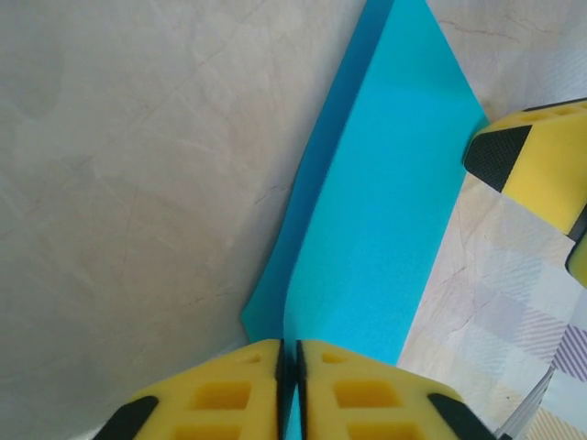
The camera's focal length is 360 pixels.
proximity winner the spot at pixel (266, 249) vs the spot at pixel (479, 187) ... the spot at pixel (266, 249)
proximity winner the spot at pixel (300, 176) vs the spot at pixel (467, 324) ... the spot at pixel (300, 176)
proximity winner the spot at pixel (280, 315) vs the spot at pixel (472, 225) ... the spot at pixel (280, 315)
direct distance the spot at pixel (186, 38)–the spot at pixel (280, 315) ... 7.3 centimeters
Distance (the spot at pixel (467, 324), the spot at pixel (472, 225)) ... 8.2 centimeters
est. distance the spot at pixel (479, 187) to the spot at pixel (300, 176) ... 11.8 centimeters
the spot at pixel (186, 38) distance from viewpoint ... 6.6 centimeters
